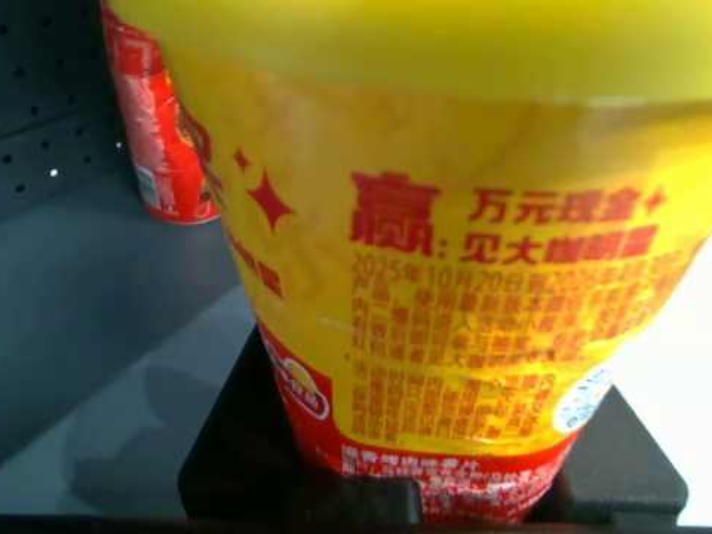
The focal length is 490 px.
Operator: what depth is the surface at (x=103, y=413) at
Report lengths in cm.
Robot: Approximately 24.8 cm.
Operator: How far back is the surface at (x=152, y=338) relative to the surface at (x=169, y=444), as seen by the camera, in cm?
Robot: Looks like 3.9 cm.
Operator: In terms of distance to the camera, which is greater: the surface at (x=12, y=481) or the surface at (x=95, y=217)?
Robot: My answer is the surface at (x=95, y=217).
Operator: how far apart the surface at (x=12, y=481) and the surface at (x=152, y=338)
Report lengths in cm.
Robot: Somewhere around 9.2 cm.
Operator: How far back from the lens is the surface at (x=58, y=67), in cm?
Robot: Close to 29.9 cm.
Operator: How far into the scene is the surface at (x=12, y=264), counting from the camera, in cm?
Robot: 29.7 cm, roughly.
Operator: Work out how far the surface at (x=169, y=444) is from the surface at (x=95, y=217). Report lengths in cm.
Robot: Roughly 17.7 cm in a straight line.
